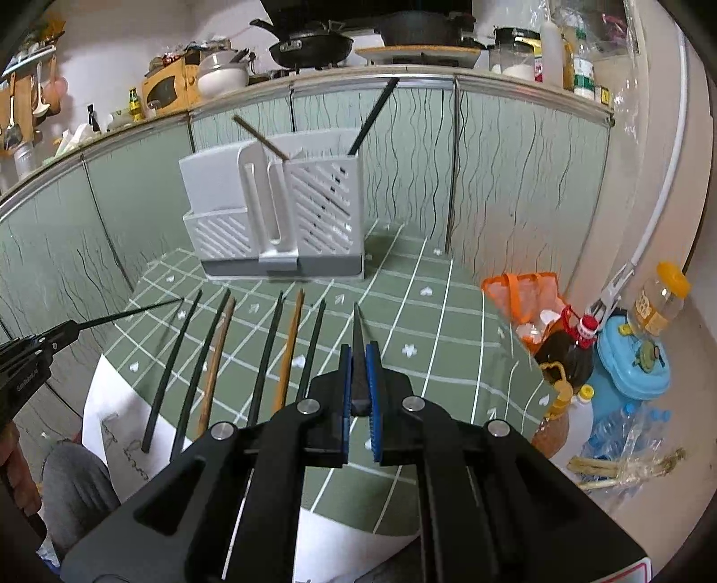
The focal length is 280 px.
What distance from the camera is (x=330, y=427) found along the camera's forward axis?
0.243 ft

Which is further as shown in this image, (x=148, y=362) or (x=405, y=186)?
(x=405, y=186)

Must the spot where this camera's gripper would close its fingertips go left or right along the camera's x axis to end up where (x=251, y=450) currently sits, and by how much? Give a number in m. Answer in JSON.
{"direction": "left", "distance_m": 0.031}

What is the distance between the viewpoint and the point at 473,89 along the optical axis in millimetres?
481

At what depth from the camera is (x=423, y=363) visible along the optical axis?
0.832 ft

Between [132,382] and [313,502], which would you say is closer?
[313,502]

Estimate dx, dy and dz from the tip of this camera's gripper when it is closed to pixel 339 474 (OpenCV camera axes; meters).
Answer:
(-0.013, 0.106, 0.046)

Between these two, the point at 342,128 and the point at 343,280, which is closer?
the point at 343,280

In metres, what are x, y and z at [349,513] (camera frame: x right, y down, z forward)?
(-0.004, 0.162, 0.149)

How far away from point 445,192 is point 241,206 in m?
0.550

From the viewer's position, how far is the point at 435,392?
8.96 inches

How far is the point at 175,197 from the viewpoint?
2.632ft

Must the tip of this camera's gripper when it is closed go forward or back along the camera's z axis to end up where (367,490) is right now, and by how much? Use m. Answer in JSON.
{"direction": "forward", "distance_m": 0.034}

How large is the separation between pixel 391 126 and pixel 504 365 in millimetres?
621

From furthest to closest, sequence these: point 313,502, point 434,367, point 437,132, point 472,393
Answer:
point 437,132, point 434,367, point 472,393, point 313,502

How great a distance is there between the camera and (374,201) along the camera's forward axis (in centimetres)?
76.6

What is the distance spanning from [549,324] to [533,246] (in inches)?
10.47

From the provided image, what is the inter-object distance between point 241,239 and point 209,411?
0.697 ft

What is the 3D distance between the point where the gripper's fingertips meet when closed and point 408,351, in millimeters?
149

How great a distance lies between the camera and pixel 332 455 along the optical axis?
0.065 meters

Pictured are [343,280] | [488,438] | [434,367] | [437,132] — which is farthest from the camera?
[437,132]

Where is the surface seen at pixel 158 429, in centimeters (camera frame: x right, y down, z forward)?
(-19.3, 14.0, 19.2)

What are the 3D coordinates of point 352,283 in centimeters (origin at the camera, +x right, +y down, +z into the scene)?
(-0.4, -0.5, 35.9)

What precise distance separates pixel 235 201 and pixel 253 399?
0.775 feet

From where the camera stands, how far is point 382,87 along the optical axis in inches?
21.90

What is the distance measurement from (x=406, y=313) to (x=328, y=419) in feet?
0.795

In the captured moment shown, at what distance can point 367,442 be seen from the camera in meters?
0.196
